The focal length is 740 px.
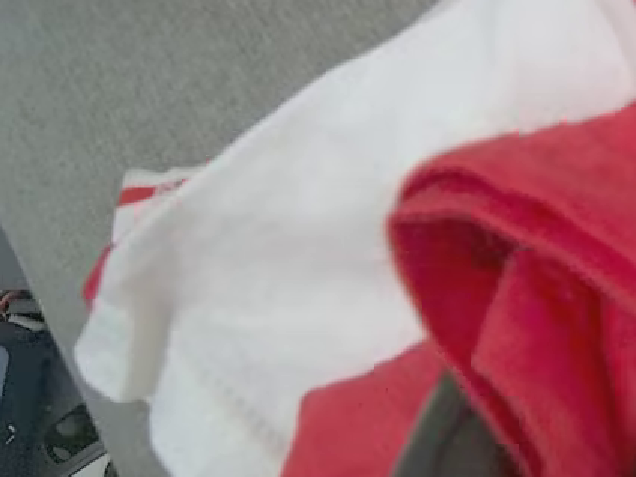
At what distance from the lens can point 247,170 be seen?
152mm

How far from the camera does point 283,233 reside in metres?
0.150

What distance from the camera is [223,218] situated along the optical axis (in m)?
0.156

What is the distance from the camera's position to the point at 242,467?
152 mm

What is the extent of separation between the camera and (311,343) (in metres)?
0.147

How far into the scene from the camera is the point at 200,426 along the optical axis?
15.9 centimetres

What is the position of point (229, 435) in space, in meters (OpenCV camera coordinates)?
(-0.016, 0.037, 0.155)

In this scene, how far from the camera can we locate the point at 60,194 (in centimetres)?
19.6

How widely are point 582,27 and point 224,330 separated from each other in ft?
0.297

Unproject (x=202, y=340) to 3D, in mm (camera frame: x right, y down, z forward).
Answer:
(-21, 20, 161)

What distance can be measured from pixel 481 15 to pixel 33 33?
0.116m

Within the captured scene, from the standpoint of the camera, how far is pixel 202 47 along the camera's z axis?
0.542ft

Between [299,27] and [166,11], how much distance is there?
1.37 inches

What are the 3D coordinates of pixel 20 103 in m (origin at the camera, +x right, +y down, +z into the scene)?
(-0.067, -0.032, 0.203)

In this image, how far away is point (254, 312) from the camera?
0.154 meters

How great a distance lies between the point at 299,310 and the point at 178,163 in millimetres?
44
